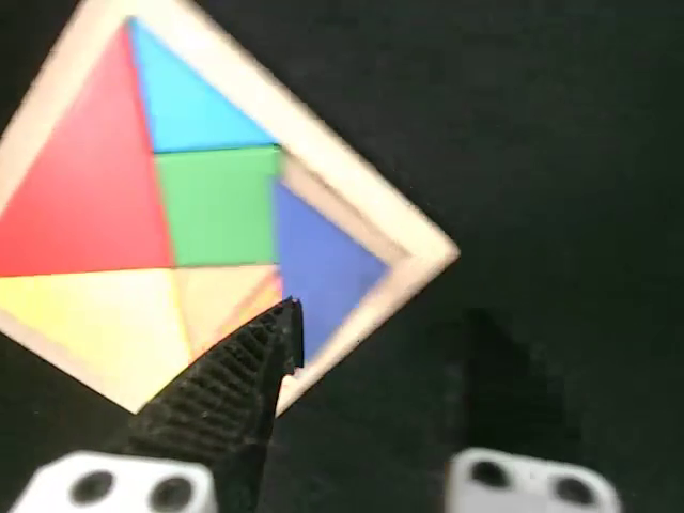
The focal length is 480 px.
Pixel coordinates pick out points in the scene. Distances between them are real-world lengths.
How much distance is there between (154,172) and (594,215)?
13.5cm

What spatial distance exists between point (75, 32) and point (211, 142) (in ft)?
0.14

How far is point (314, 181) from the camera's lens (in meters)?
0.15

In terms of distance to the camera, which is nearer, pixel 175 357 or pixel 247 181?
pixel 247 181

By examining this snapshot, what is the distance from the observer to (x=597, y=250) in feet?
0.51

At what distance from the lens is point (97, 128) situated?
0.14m

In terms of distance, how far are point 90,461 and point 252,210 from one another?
87mm

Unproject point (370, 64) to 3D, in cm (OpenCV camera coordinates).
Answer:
(1.0, -5.2, 13.7)

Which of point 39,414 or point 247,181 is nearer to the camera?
point 247,181

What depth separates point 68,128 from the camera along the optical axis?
140 mm

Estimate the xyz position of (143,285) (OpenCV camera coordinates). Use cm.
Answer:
(-6.4, 1.2, 16.1)

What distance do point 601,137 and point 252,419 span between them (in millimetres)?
123

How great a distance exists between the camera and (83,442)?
0.19 meters

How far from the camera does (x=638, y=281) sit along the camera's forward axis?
16.0 centimetres

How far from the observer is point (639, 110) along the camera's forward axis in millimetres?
138

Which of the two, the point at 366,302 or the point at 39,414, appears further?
the point at 39,414

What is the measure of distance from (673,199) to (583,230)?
28 millimetres

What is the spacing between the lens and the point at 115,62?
0.13 meters

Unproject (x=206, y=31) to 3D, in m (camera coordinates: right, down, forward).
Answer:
(-0.035, -0.058, 0.131)

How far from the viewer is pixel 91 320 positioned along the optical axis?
0.17 m

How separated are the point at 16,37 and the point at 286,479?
18.0 centimetres
